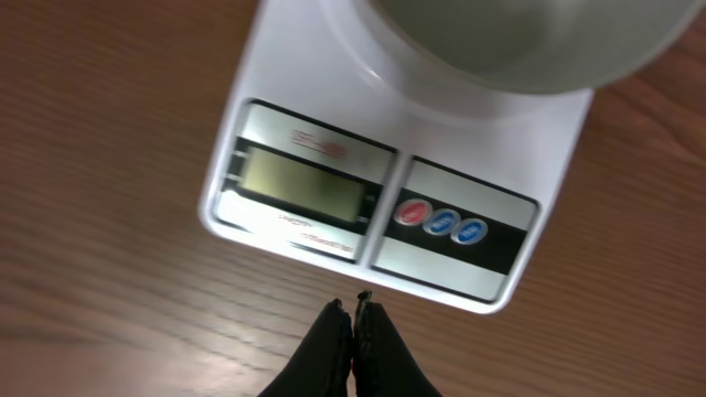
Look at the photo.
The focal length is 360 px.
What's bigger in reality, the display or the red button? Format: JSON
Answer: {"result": "display"}
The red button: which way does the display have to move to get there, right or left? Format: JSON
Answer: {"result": "right"}
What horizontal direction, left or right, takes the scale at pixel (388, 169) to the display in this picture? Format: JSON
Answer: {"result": "left"}
